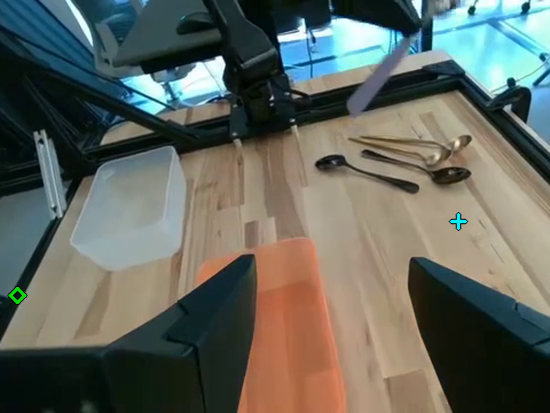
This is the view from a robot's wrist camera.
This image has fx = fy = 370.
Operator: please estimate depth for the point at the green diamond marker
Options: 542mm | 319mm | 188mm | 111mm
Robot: 542mm
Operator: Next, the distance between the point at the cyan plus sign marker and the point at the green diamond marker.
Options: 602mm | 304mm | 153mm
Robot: 602mm
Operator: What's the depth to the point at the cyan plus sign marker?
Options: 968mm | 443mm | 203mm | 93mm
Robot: 443mm
